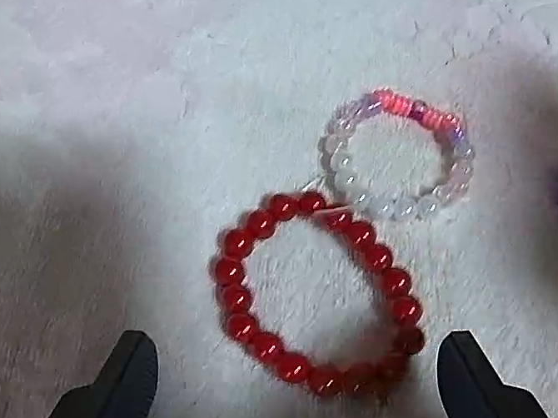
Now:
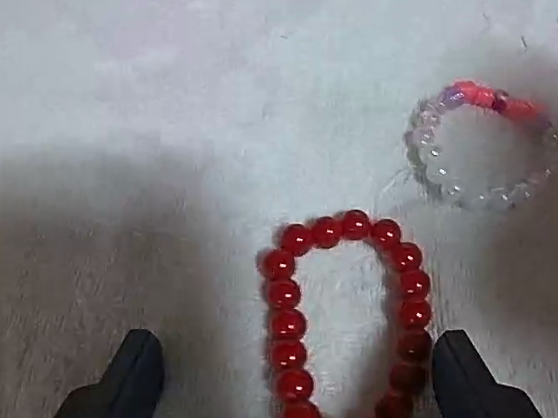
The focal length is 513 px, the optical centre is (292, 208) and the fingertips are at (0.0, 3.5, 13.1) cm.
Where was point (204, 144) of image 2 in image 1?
[125, 139]
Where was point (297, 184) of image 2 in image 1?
[212, 183]
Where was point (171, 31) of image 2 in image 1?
[103, 23]
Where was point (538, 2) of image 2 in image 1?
[473, 10]
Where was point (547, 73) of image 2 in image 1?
[472, 83]
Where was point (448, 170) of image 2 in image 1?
[356, 179]
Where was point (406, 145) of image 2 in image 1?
[320, 151]
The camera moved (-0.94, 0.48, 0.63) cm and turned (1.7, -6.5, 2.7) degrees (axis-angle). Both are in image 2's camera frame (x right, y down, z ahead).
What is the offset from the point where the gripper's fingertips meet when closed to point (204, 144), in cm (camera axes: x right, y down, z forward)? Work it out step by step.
In image 1: (125, 139)
Lens distortion: too large to triangulate
Depth: about 16.0 cm
Right of the camera = (x - centre x) * depth / focal length = (204 - 292) * 16.0 / 513 = -2.7 cm
Down from the camera = (y - centre y) * depth / focal length = (144 - 208) * 16.0 / 513 = -2.0 cm
From the fingertips = (right, down, depth) - fingertips = (-2.7, -2.0, 16.0) - (0.0, 3.5, 13.1) = (-2.7, -5.5, 2.9) cm
Would the fingertips close on that exact spot? no
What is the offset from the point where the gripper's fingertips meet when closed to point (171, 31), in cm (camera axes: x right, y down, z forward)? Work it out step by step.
In image 1: (103, 23)
Lens distortion: too large to triangulate
Depth: about 19.5 cm
Right of the camera: about -4.9 cm
Down from the camera: about -7.2 cm
From the fingertips = (right, down, depth) - fingertips = (-4.9, -7.2, 19.5) - (0.0, 3.5, 13.1) = (-4.9, -10.7, 6.4) cm
Would the fingertips close on that exact spot? no
